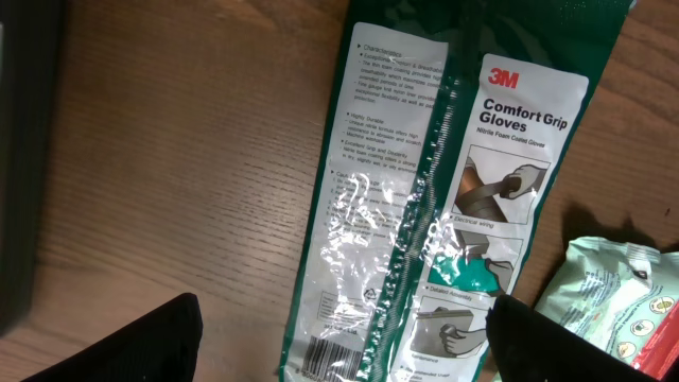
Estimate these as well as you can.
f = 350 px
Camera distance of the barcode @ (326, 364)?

230 millimeters

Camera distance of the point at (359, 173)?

194 millimeters

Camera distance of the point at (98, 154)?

214 millimeters

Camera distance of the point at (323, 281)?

216 millimeters

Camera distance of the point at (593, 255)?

191 millimeters

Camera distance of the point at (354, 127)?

188 millimeters

